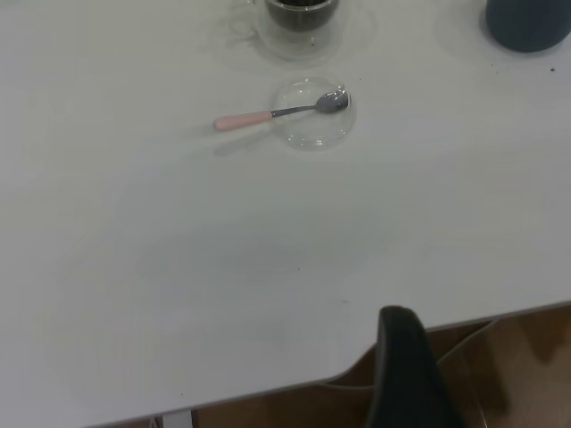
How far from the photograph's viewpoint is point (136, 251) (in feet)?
1.619

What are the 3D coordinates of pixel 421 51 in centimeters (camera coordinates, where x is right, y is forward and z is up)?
(13.7, 58.1, 17.9)

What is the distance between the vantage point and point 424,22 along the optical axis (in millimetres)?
597

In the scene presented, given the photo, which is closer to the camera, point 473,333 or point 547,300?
point 547,300

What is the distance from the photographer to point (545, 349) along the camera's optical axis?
1199 millimetres

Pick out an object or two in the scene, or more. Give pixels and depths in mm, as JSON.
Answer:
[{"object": "spoon", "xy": [277, 115], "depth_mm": 549}]

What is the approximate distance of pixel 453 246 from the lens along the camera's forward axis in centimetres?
48.9

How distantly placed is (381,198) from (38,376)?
0.331 meters

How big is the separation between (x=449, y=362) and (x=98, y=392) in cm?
91.1

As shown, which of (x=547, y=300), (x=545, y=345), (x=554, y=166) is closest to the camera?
(x=547, y=300)

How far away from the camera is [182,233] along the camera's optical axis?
500 millimetres

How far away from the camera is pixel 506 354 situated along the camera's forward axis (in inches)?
47.03

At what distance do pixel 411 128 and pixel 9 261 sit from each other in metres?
0.394

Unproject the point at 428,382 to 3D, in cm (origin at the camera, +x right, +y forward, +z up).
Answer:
(2.3, 9.3, -2.7)

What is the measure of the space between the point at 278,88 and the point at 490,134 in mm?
215

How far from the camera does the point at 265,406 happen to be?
1133mm

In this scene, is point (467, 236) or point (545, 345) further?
point (545, 345)

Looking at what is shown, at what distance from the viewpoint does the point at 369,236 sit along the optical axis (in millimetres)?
495
